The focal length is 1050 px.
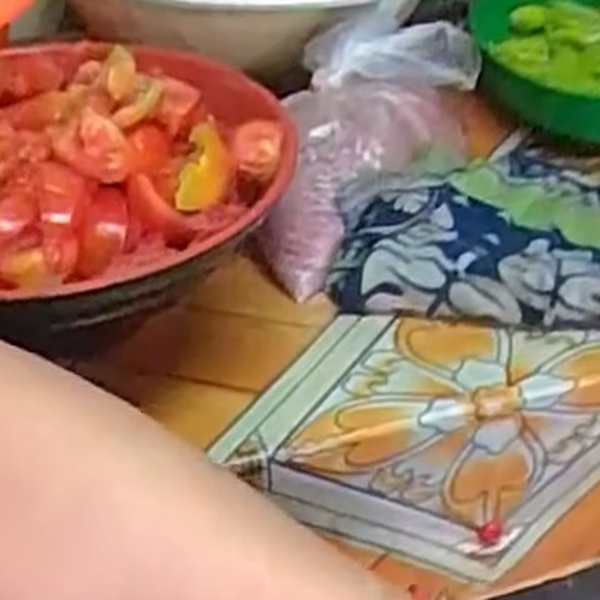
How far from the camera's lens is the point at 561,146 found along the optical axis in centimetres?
54.0

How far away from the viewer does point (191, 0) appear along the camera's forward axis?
1.711 feet

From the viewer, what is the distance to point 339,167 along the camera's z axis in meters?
0.452

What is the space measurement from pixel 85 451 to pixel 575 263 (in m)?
0.231

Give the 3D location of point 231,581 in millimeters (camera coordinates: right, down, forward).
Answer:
(-18, 73, 275)

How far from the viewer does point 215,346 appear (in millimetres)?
415

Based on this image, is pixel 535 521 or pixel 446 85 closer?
pixel 535 521

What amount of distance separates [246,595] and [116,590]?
35 mm

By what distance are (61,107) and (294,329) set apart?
5.02 inches

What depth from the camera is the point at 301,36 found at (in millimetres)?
540

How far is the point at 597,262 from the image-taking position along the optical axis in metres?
0.436

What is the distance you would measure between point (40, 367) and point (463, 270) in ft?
0.652

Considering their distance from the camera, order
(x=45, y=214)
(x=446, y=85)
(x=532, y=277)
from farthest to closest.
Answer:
(x=446, y=85) > (x=532, y=277) > (x=45, y=214)

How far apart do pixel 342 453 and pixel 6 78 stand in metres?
0.218

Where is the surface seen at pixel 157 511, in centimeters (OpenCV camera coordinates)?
(-3.8, 5.7, 28.3)

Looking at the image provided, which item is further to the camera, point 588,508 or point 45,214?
point 588,508

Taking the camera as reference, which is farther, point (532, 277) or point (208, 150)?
point (532, 277)

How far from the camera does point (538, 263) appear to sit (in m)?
0.436

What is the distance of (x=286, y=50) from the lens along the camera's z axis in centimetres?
54.2

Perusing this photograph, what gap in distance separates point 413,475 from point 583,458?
0.248 feet

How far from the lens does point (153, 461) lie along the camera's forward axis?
0.961 feet

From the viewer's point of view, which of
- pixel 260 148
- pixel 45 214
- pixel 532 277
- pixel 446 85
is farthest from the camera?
pixel 446 85

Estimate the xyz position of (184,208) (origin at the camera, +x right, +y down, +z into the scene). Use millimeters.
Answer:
(-39, -31, 356)
